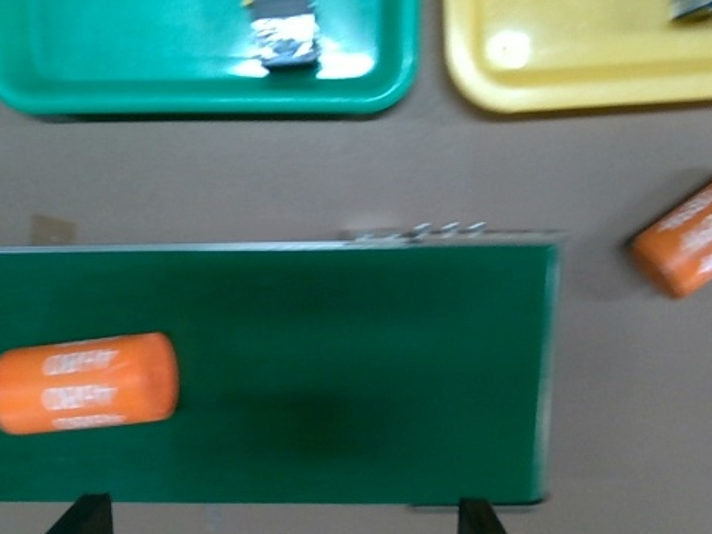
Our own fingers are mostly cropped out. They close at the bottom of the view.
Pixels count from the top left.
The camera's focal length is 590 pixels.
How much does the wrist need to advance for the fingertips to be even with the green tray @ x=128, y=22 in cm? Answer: It's 21.5 centimetres.
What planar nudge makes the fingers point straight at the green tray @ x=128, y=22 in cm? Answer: I'd say 10.9 centimetres left and 20.4 centimetres up.
